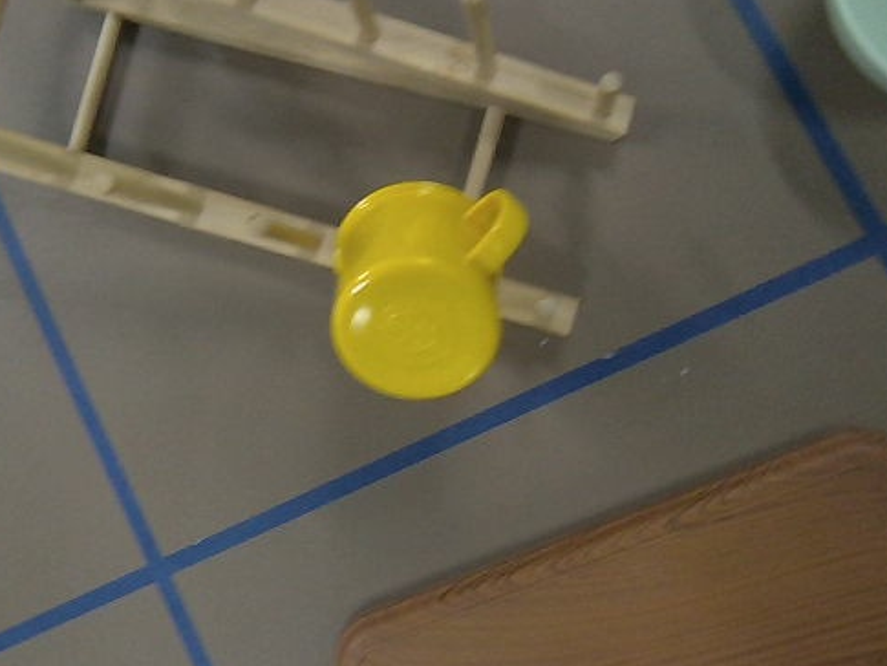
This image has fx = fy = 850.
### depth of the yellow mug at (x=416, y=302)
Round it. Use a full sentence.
Relative to the camera, the yellow mug at (x=416, y=302) sits at a depth of 32 centimeters.

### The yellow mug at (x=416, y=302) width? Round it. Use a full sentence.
Edge to edge, the yellow mug at (x=416, y=302) spans 6 centimeters.

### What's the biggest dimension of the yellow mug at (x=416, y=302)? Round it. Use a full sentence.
The actual length of the yellow mug at (x=416, y=302) is close to 9 centimeters.

